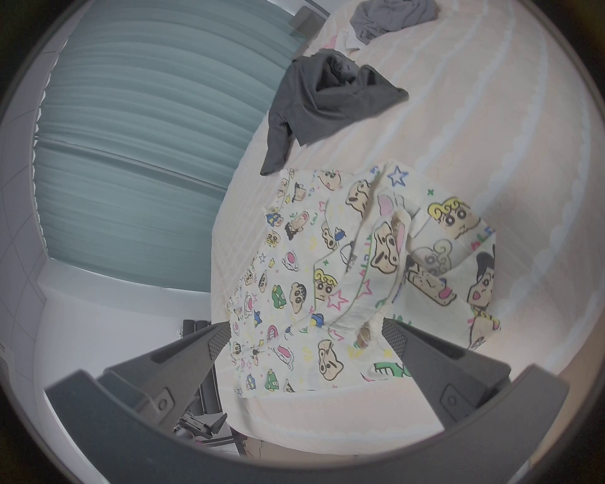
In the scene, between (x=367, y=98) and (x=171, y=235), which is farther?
(x=171, y=235)

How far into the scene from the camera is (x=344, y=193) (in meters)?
0.209

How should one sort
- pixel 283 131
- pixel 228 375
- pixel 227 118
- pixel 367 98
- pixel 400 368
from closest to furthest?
pixel 400 368 → pixel 367 98 → pixel 283 131 → pixel 228 375 → pixel 227 118

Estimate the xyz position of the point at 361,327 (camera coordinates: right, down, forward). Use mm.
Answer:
(63, 91, 156)

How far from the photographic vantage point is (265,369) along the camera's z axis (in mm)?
280

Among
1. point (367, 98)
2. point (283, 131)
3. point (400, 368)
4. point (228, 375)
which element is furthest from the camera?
point (228, 375)

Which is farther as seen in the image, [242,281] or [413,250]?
[242,281]

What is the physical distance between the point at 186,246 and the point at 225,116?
1.425 m

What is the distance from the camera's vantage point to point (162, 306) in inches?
64.31

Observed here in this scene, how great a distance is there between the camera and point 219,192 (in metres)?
1.443

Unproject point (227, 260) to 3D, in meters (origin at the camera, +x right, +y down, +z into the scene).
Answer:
(-0.343, 0.086, 0.705)

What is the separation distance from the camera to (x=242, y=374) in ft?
1.147

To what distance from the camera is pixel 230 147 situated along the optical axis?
4.027 ft

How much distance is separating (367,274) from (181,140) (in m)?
1.608

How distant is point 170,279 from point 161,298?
0.297 metres

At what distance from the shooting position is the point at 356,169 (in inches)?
8.98

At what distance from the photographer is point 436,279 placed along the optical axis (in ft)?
0.380

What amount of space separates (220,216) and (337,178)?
1.185 m

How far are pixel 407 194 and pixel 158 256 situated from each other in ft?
7.476

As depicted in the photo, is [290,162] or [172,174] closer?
[290,162]

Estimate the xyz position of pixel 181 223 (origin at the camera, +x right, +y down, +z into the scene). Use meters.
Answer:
(-1.270, -0.193, 1.467)

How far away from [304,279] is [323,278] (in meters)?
0.050

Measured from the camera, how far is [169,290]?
181.7 centimetres
